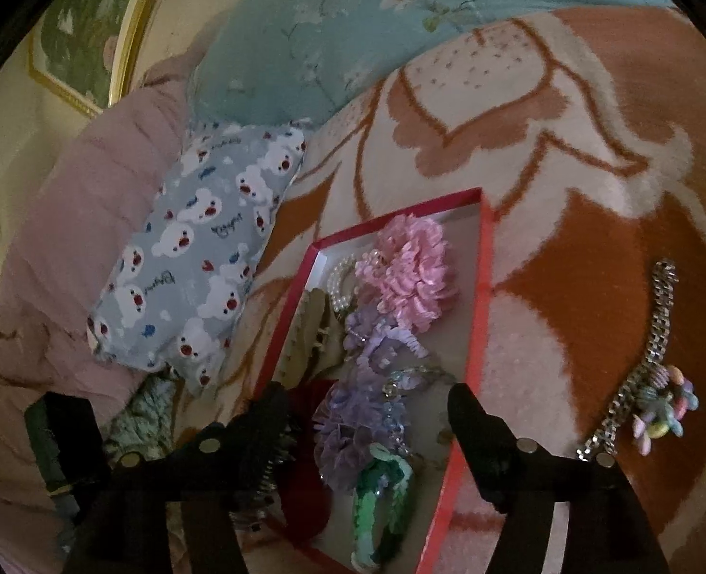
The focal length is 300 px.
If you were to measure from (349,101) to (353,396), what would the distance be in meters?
0.48

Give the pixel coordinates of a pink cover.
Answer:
(79, 210)

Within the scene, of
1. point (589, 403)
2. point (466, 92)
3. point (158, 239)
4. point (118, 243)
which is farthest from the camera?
point (118, 243)

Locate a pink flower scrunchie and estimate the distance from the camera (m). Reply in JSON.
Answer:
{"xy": [413, 273], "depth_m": 0.200}

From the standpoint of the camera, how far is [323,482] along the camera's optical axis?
0.18m

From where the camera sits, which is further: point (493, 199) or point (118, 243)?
point (118, 243)

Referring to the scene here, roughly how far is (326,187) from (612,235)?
15.21 inches

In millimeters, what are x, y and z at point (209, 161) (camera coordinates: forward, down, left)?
(458, -229, 256)

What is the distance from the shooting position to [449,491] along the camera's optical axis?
120mm

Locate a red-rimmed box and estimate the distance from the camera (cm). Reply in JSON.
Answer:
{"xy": [478, 287], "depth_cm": 16.5}

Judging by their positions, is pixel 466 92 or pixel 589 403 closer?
pixel 589 403

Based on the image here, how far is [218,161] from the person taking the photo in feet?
1.51

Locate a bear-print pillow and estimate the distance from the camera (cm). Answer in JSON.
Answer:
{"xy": [204, 267], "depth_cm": 41.9}

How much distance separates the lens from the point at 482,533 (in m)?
0.11

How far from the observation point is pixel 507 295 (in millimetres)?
179

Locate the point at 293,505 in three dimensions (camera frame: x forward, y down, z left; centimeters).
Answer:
(18.7, 17.1, 5.0)

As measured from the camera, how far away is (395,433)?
0.519ft

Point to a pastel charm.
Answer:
[657,335]

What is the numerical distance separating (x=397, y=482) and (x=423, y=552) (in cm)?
4.6

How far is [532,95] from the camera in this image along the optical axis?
0.23m

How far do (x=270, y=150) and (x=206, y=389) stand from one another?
43.3cm

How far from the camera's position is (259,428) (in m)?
0.08
